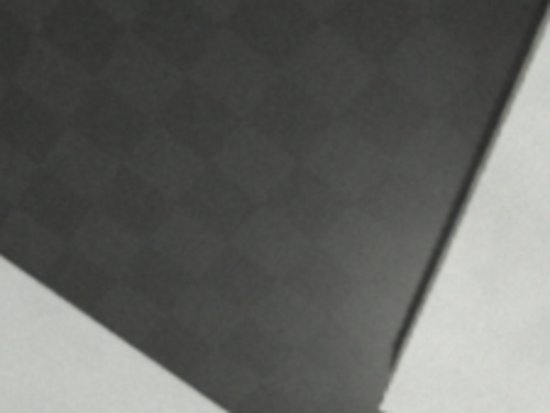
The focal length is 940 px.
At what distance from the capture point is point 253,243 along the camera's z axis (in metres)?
0.413

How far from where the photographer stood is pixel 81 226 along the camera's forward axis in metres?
0.436

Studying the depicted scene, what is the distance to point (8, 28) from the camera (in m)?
0.394

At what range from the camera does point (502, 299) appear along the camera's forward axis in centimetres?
36.0

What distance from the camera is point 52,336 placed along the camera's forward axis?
48.1 centimetres

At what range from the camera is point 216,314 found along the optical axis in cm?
44.0
